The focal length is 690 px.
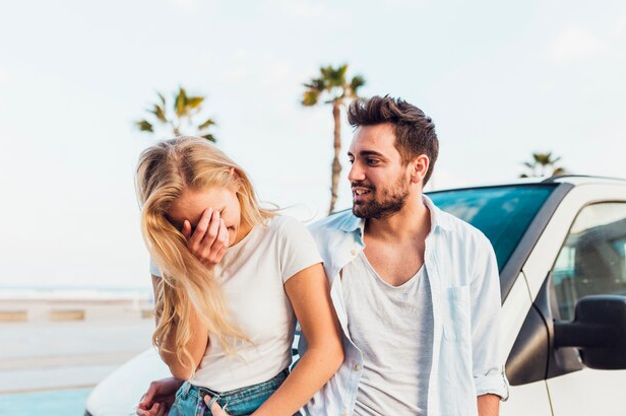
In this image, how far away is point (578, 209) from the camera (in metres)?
2.59

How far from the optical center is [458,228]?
89.8 inches

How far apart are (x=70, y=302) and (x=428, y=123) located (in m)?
21.1

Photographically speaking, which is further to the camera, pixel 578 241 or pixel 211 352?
pixel 578 241

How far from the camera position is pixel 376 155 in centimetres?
232

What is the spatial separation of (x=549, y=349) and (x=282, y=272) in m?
0.91

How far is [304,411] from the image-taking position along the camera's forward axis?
6.91 feet

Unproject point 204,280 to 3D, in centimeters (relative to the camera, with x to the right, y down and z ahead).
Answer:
(-30, 20, 195)

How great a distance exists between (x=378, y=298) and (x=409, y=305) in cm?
10

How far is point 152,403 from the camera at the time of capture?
2.32 meters

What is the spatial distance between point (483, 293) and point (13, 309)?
19.6m

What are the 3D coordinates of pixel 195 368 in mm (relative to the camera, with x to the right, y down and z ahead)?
(-347, 476, 2044)

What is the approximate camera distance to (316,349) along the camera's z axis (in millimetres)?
1974

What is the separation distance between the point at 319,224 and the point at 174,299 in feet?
2.17

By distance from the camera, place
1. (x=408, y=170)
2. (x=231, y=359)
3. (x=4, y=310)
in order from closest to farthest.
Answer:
(x=231, y=359) → (x=408, y=170) → (x=4, y=310)

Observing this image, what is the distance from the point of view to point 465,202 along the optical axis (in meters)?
2.89

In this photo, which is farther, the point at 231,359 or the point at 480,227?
the point at 480,227

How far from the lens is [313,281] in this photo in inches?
79.0

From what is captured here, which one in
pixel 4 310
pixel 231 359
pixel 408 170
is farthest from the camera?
pixel 4 310

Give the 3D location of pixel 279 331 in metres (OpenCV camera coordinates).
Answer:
(-0.10, 0.36, 2.04)

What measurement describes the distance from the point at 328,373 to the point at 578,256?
3.89 feet

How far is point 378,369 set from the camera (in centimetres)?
209

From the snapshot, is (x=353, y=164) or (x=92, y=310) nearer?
(x=353, y=164)
